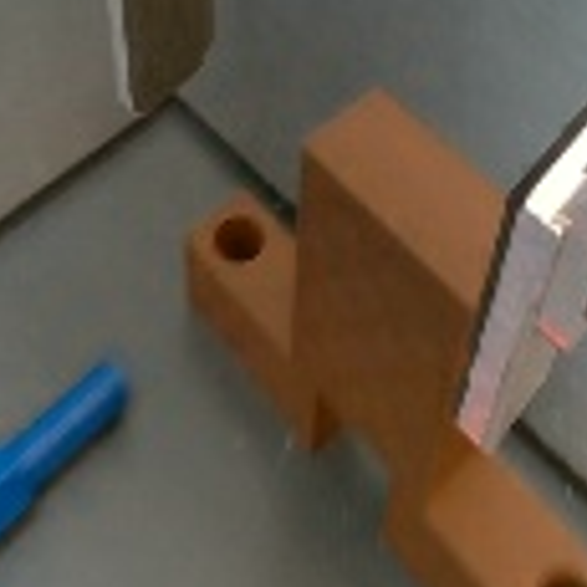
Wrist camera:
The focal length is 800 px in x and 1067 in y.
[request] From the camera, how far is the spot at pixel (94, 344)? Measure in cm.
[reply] 31.0 cm
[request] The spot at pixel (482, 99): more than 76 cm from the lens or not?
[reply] no
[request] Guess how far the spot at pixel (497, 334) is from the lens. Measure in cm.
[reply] 12.2 cm
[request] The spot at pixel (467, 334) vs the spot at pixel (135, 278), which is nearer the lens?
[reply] the spot at pixel (467, 334)
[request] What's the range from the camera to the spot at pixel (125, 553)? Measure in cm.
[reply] 26.4 cm
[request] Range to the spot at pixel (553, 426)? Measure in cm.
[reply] 28.5 cm
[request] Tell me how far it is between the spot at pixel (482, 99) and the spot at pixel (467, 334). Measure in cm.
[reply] 12.9 cm
